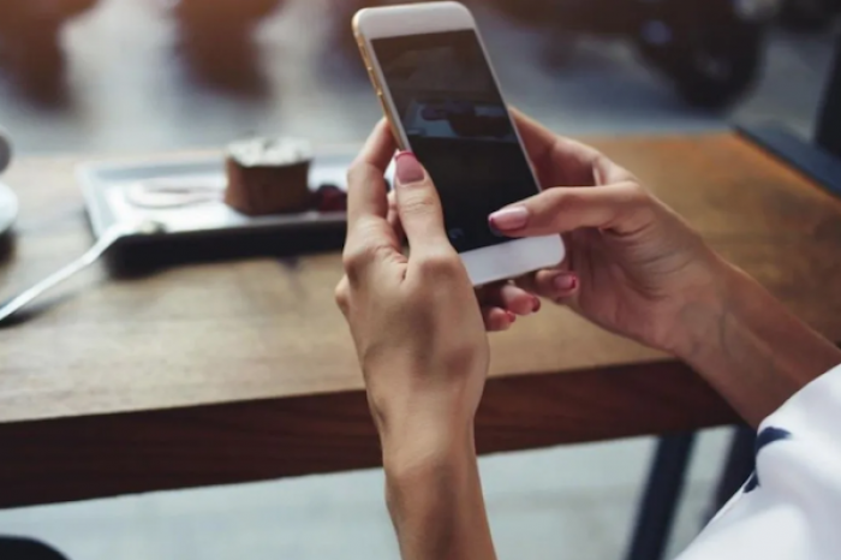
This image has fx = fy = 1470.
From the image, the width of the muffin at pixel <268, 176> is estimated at 6 cm.
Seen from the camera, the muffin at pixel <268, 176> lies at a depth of 114 cm.
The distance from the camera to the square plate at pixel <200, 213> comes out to 116 cm.
